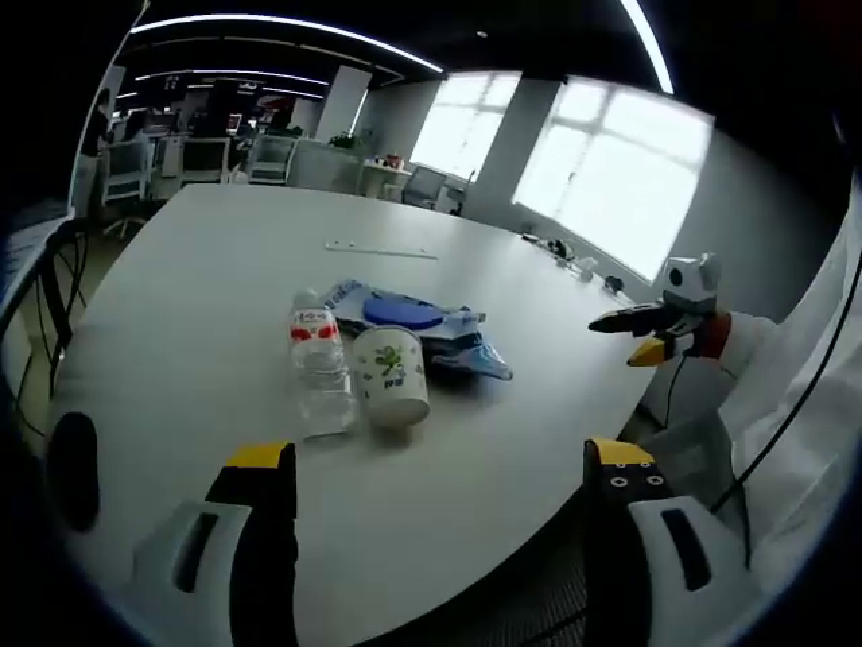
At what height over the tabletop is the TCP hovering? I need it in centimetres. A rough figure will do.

12

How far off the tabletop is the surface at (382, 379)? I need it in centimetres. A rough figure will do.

5

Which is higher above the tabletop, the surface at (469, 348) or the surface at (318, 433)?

surface at (469, 348)

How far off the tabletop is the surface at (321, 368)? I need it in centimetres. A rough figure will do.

5

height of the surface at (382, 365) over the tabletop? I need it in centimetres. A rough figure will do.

5

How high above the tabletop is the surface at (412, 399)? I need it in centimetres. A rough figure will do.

5

